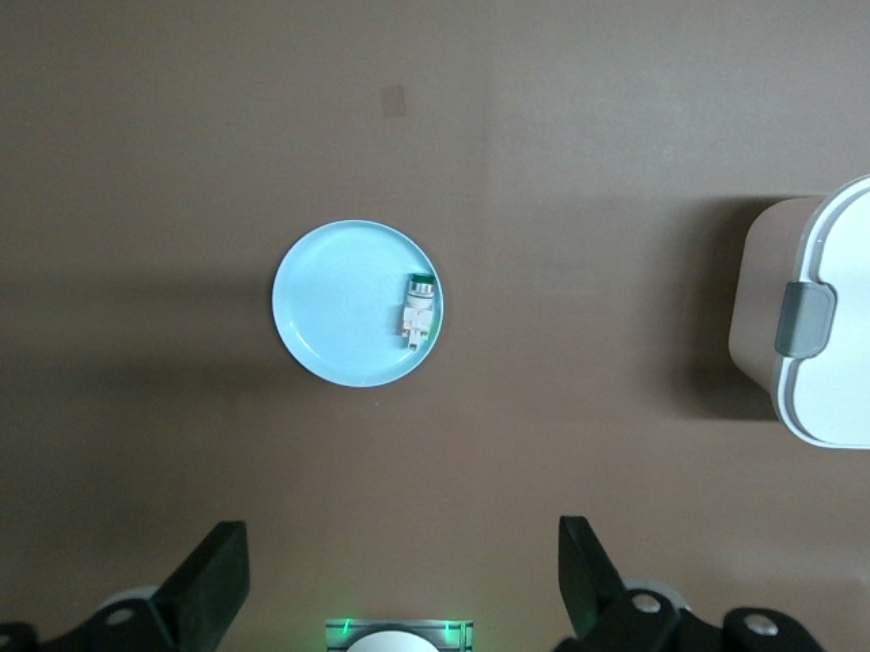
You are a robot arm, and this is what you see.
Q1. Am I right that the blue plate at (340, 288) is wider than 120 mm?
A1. yes

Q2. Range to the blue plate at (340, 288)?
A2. It's roughly 22.8 in from the lens.

